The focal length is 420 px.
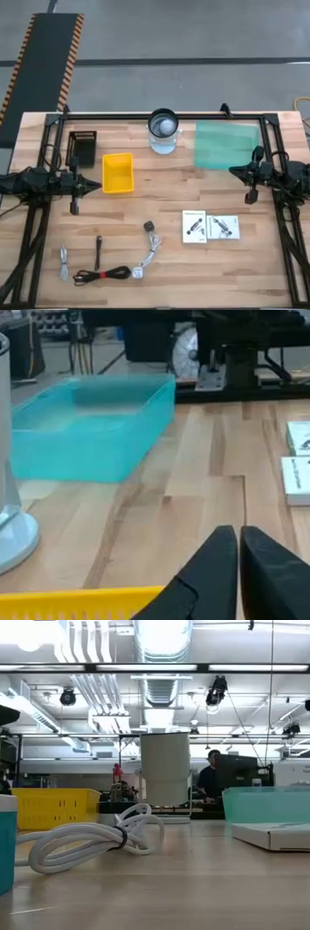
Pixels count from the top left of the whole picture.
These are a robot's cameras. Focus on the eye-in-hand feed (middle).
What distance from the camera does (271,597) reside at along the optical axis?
0.071 m

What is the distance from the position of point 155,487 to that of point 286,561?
30.4cm

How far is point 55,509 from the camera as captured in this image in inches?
14.76

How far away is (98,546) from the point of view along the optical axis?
12.81 inches

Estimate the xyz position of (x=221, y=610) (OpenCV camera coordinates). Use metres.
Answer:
(0.010, 0.022, 0.062)

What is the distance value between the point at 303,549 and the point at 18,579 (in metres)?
0.205

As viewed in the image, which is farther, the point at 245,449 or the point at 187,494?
the point at 245,449

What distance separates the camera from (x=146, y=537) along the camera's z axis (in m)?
0.326

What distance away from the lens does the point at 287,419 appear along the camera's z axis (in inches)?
18.32

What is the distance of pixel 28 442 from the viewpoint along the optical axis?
0.427m

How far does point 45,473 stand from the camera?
431mm

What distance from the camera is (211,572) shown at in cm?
7.5

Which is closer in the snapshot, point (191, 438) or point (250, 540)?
point (250, 540)

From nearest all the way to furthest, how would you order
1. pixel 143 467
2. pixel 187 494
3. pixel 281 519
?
pixel 281 519, pixel 187 494, pixel 143 467

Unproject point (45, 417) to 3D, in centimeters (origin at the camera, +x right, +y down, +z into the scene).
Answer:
(-14.3, -6.4, 57.0)

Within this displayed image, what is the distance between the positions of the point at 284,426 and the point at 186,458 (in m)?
0.124

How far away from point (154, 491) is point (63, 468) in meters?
0.101

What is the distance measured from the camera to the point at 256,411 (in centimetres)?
49.2

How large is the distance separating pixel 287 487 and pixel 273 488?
0.75 inches

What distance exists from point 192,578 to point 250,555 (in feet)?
0.058

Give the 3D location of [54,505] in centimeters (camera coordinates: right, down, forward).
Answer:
(-8.8, 3.6, 38.1)

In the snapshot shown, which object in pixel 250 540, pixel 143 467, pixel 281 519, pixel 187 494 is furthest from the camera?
pixel 143 467

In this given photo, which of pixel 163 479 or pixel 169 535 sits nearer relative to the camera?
pixel 169 535
